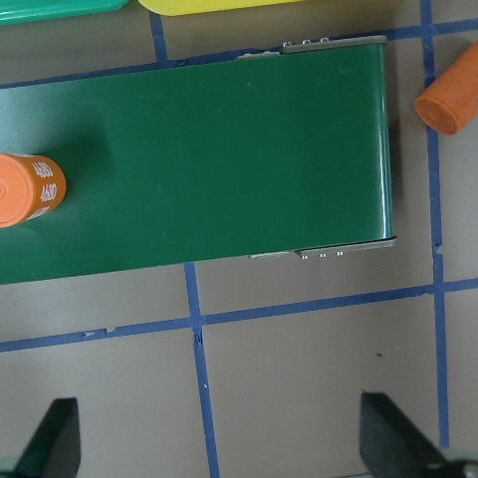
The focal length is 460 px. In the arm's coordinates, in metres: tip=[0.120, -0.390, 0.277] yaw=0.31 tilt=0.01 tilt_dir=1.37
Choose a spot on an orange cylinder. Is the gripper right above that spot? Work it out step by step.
Orange cylinder: pixel (8, 189)
Going straight down, the gripper lands at: (193, 270)
Offset right in the image ~ -0.119 m
Offset up in the image ~ 0.079 m
Image right, in the arm's axes = (cos(yaw), sin(yaw)) = (cos(0.31), sin(0.31)) = (0.952, 0.305)
Image up, in the arm's axes = (-sin(yaw), cos(yaw)) = (-0.305, 0.952)
Move = offset right * image right + offset up * image up = -0.119 * (0.952, 0.305) + 0.079 * (-0.305, 0.952) = (-0.137, 0.039) m
Goal = tip + move = (0.120, -0.390) + (-0.137, 0.039) = (-0.017, -0.351) m
Length of the move = sqrt((-0.137)**2 + 0.039**2) = 0.142 m
Lined up (within 0.02 m)? 0.142 >= 0.02, so no
